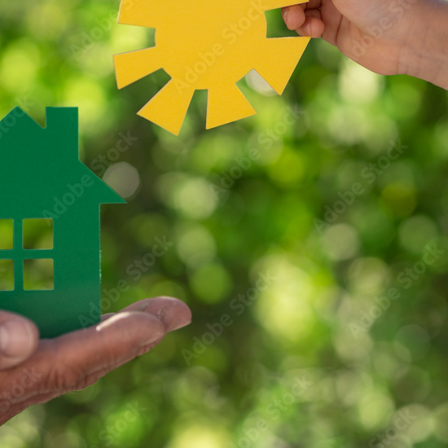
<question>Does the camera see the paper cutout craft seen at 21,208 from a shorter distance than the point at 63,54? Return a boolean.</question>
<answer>true</answer>
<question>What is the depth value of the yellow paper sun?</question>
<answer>40.3 centimetres</answer>
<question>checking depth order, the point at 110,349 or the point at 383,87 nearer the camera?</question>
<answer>the point at 110,349</answer>
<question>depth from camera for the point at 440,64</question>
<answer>42.6 centimetres</answer>
